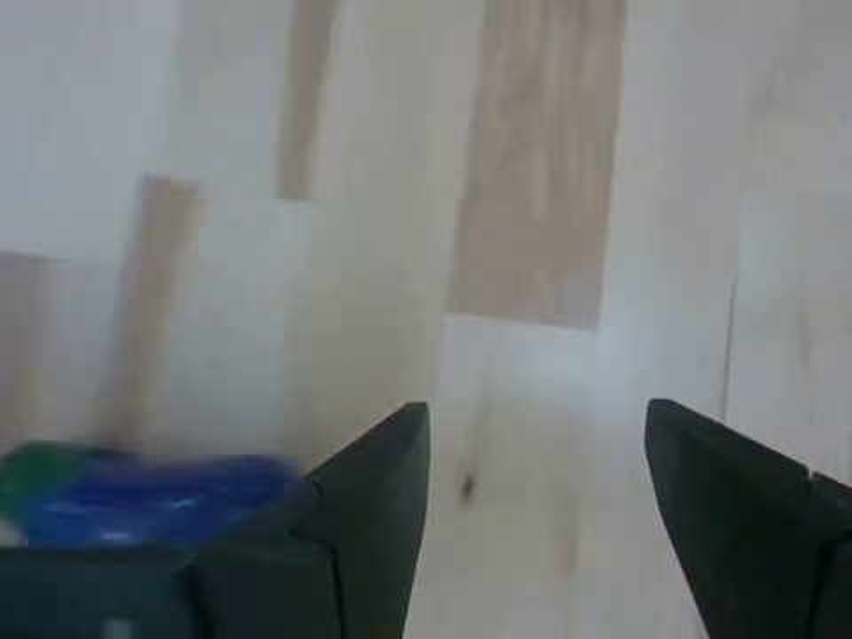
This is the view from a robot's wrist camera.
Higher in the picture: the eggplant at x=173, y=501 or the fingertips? the fingertips
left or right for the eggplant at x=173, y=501 left
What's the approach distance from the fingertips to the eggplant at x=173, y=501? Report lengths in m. approximately 0.005 m
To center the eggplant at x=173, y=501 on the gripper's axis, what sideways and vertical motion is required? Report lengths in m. 0.077 m left, 0.023 m down
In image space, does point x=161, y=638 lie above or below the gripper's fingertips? below
